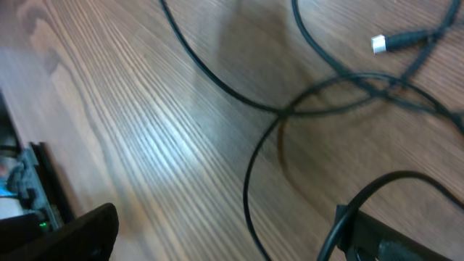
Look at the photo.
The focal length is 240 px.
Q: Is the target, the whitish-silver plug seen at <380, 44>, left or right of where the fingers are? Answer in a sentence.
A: Pretty sure it's right.
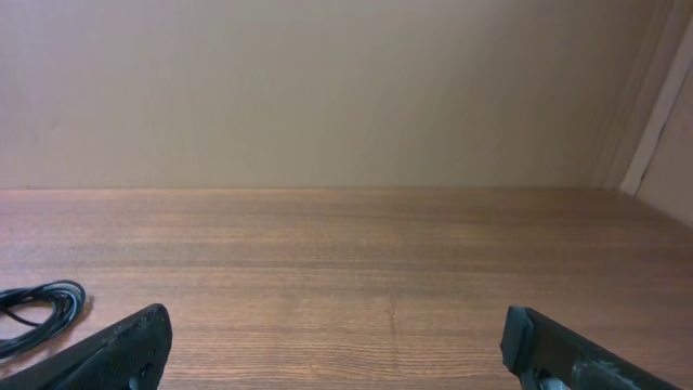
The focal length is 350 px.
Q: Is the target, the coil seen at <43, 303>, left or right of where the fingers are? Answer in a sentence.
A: Pretty sure it's left.
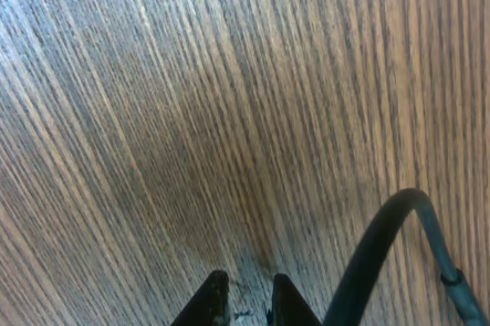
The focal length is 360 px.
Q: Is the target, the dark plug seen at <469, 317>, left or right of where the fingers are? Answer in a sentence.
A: Pretty sure it's right.
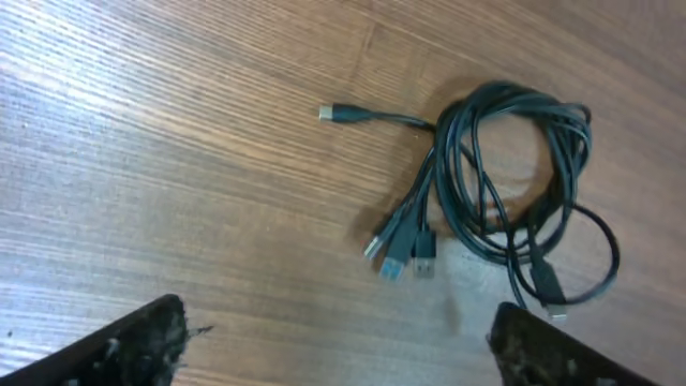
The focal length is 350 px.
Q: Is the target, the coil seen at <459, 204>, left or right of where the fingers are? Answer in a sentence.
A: Pretty sure it's right.
